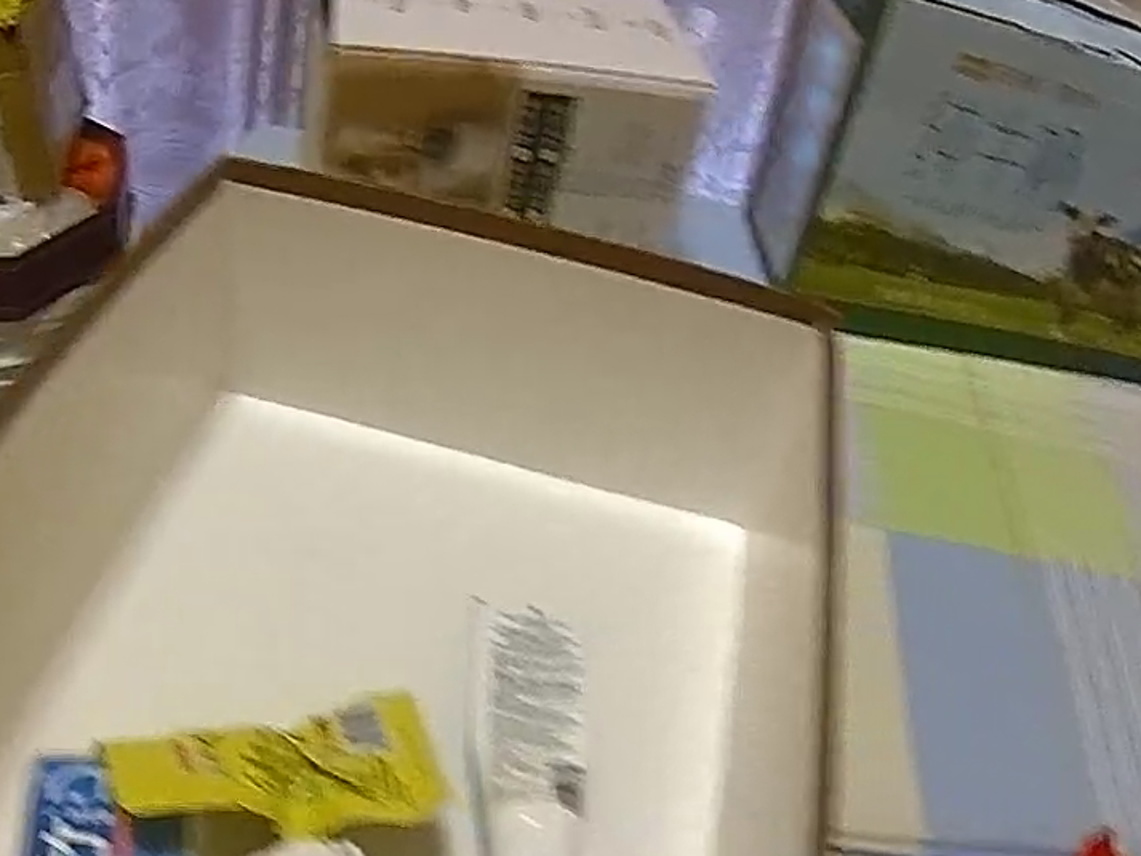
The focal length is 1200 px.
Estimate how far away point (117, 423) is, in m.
0.390
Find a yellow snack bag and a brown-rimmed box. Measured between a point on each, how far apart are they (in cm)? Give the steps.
Yellow snack bag: at (325, 778), depth ≈ 33.9 cm
Brown-rimmed box: at (333, 416), depth ≈ 49.3 cm
Offset across the image ≈ 13.1 cm
Depth offset = 49.3 - 33.9 = 15.4 cm
Distance = √(offset across the image² + depth offset²) = √(13.1² + 15.4²) = 20.2 cm
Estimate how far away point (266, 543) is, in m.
0.442
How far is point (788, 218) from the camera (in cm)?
60.5
